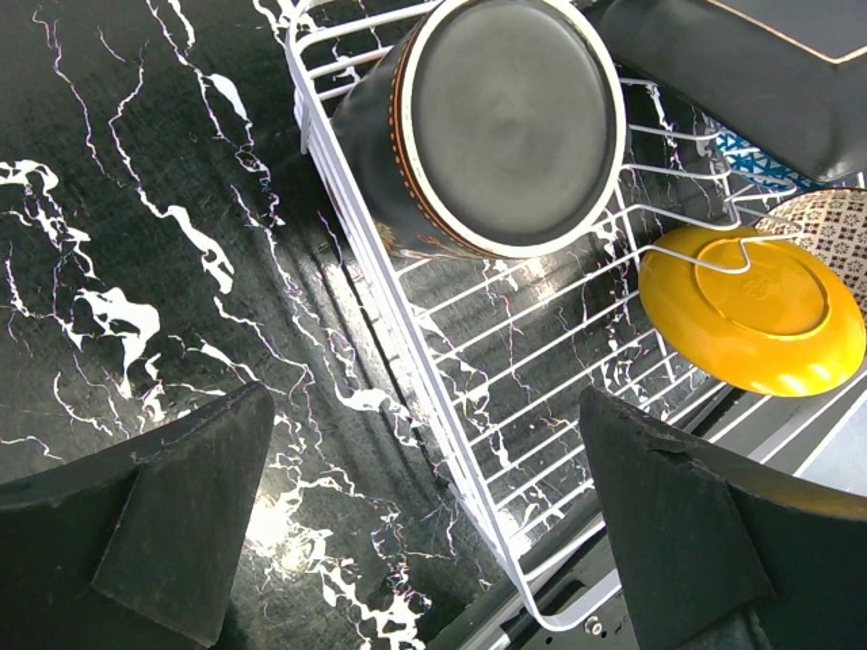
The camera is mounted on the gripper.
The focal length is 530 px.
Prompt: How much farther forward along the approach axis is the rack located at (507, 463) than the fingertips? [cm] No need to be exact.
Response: 9 cm

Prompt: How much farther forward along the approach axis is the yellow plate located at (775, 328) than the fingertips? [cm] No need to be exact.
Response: 13 cm

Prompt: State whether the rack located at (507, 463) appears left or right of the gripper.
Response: right

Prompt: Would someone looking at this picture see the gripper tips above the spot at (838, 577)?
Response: yes

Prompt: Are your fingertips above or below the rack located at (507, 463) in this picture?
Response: above

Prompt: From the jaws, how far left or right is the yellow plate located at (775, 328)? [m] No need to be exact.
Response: right 0.22 m

